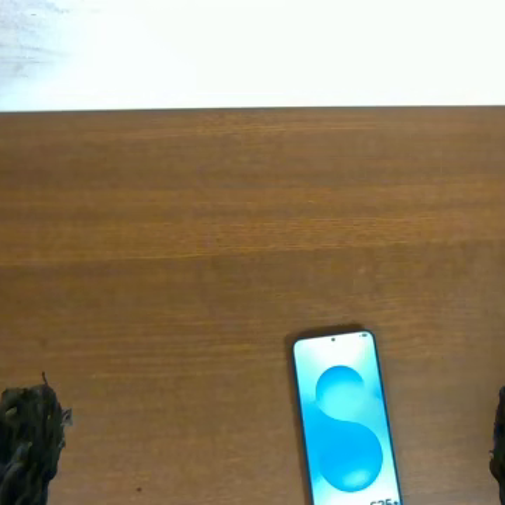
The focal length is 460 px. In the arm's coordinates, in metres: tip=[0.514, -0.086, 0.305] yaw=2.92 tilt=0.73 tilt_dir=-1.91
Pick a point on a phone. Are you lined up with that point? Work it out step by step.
Phone: pixel (352, 474)
Spot straight below the gripper: (247, 386)
Error right in the image: about 0.091 m
Error up in the image: about -0.072 m
Image right, in the arm's axes = (cos(yaw), sin(yaw)) = (cos(2.92), sin(2.92)) = (-0.976, 0.220)
Image up, in the arm's axes = (-sin(yaw), cos(yaw)) = (-0.220, -0.976)
Move = error right * image right + error up * image up = 0.091 * (-0.976, 0.220) + (-0.072) * (-0.220, -0.976) = (-0.073, 0.090) m
Goal = tip + move = (0.514, -0.086) + (-0.073, 0.090) = (0.441, 0.004) m
Length of the move = sqrt((-0.073)^2 + 0.090^2) = 0.116 m
Lined up (within 0.02 m)? 0.116 >= 0.02, so no
